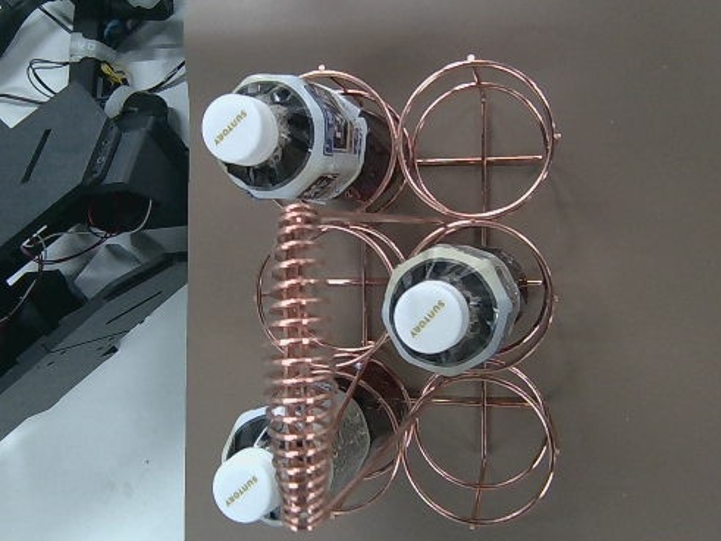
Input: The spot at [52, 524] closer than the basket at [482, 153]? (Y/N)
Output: N
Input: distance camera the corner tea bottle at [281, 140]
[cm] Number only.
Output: 31.2
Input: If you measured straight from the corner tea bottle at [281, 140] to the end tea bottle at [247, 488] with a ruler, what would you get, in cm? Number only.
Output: 15.6
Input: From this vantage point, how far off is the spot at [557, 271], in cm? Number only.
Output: 48.1
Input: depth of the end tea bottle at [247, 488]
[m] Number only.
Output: 0.300
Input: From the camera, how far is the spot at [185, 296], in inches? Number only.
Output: 25.0
